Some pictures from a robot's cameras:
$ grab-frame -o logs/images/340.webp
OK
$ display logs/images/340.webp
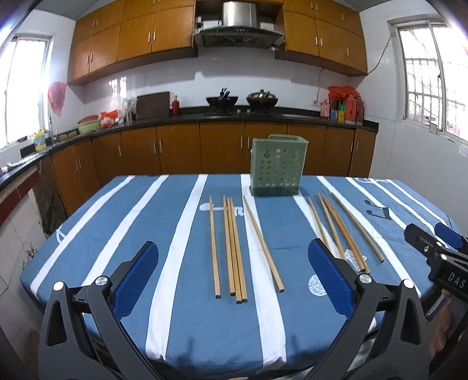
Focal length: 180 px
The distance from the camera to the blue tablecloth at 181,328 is 0.15 m.
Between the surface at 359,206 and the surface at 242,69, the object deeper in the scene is the surface at 242,69.
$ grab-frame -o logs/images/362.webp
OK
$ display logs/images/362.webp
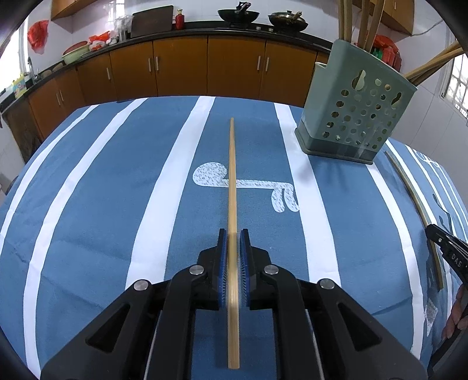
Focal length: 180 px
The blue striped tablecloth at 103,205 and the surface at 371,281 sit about 0.25 m from each other.
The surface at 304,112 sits 0.20 m from the camera.
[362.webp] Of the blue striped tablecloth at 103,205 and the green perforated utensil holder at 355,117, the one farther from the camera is the green perforated utensil holder.
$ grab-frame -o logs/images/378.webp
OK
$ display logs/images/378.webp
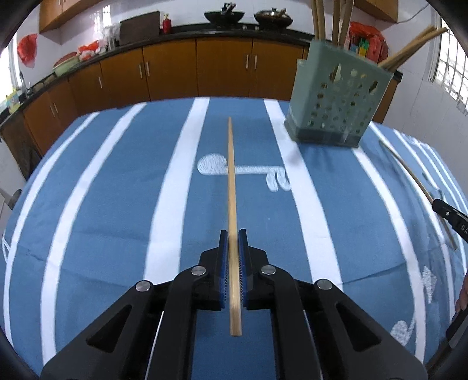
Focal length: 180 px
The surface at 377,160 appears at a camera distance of 0.23 m.
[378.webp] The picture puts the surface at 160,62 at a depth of 0.94 m.
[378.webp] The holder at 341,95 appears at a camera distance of 0.17 m.
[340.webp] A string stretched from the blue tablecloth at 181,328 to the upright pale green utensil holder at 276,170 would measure 0.37 m.
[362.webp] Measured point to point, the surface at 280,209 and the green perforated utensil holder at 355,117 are 0.14 m apart.
